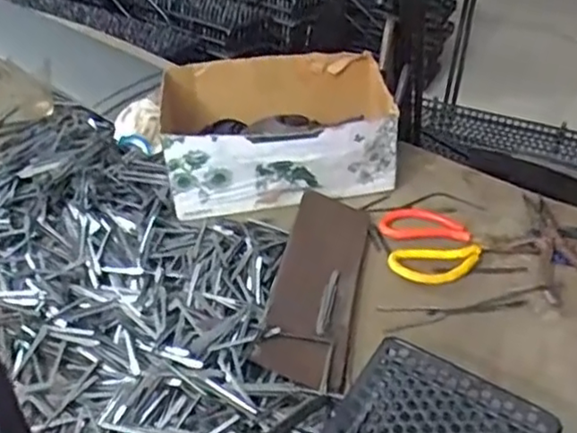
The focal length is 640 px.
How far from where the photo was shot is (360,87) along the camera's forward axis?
914 millimetres

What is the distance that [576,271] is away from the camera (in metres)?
0.693

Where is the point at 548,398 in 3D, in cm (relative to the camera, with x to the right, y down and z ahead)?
(23.3, 16.3, 57.8)

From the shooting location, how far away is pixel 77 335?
24.86 inches

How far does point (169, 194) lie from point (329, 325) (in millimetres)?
277

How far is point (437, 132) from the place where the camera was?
3.842 ft

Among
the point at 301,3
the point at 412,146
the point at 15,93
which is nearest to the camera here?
the point at 412,146

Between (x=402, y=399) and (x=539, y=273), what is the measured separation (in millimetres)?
279

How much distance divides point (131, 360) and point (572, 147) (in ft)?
2.607

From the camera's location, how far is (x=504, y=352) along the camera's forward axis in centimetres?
61.7

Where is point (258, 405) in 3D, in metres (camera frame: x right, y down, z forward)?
(-0.025, 0.163, 0.554)

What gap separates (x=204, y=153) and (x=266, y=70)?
201 mm

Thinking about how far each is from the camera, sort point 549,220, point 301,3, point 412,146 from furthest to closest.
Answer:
point 301,3 > point 412,146 > point 549,220

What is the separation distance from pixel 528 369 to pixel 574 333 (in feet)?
0.223

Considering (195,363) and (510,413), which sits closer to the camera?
(510,413)

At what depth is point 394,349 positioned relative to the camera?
0.531 meters

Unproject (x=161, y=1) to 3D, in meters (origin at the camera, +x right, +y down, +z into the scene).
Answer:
(-0.280, -0.474, 1.414)

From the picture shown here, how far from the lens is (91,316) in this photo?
0.649m

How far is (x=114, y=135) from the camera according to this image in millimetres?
907

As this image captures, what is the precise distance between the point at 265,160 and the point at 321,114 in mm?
214

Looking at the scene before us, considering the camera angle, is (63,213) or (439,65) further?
(439,65)

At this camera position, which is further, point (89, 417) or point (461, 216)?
point (461, 216)

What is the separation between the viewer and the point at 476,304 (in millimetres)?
662
